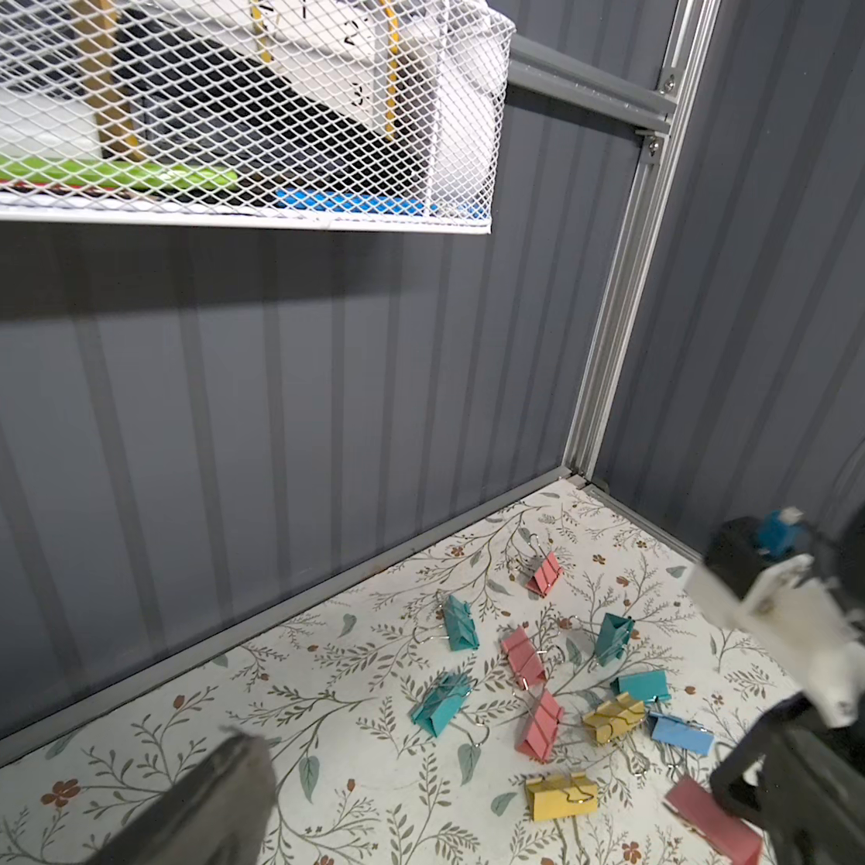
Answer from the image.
How far to the side of the end effector does the blue clip @ [616, 630] lie? Reply in plain English.
=> Measured left/right from the fingertips, the blue clip @ [616, 630] sits 10.1 cm right.
What movement along the gripper's own three axes takes its tips to the pale yellow binder clip @ [559, 795]? Reply in plain English.
=> Measured from the fingertips in the gripper frame, the pale yellow binder clip @ [559, 795] lies 3.7 cm right, 29.1 cm down and 17.8 cm forward.
How far do I shift left or right to line up with the teal clip @ [441, 705]? Reply in plain English.
=> Measured left/right from the fingertips, the teal clip @ [441, 705] sits 5.6 cm left.
How far should I advance the hand so its fingertips are level with the teal clip @ [441, 705]? Reply in plain English.
=> Depth-wise, along the approach, the teal clip @ [441, 705] lies in front of the fingers by 23.5 cm.
Along the approach direction, how far must the gripper still advance to reach the blue clip @ [616, 630]? Reply in plain English.
=> In the gripper's forward direction, the gap from the tips to the blue clip @ [616, 630] measures 31.0 cm.
